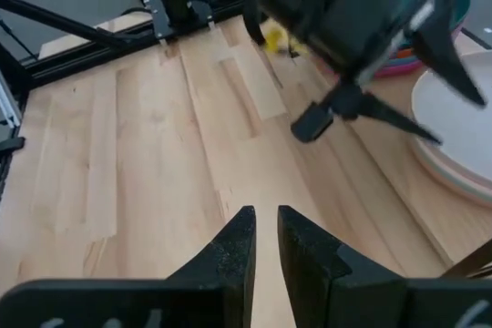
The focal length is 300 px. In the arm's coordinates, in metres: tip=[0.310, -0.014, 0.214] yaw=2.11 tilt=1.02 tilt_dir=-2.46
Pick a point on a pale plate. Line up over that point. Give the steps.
Pale plate: at (483, 159)
Where the gripper would land: (304, 323)
Offset right in the picture ≈ 0.197 m
Offset up in the picture ≈ 0.133 m
Picture right, in the arm's axes = (cos(yaw), sin(yaw)) = (cos(2.11), sin(2.11)) = (-0.513, 0.858)
Picture up, in the arm's axes = (-sin(yaw), cos(yaw)) = (-0.858, -0.513)
Move = offset right · picture right + offset up · picture up = 0.197 · (-0.513, 0.858) + 0.133 · (-0.858, -0.513) = (-0.215, 0.101) m
Target = tip + move = (0.310, -0.014) + (-0.215, 0.101) = (0.095, 0.087) m
Length of the move = √((-0.215)² + 0.101²) = 0.238 m
Lined up already (within 0.02 m)? 0.238 ≥ 0.02, so no
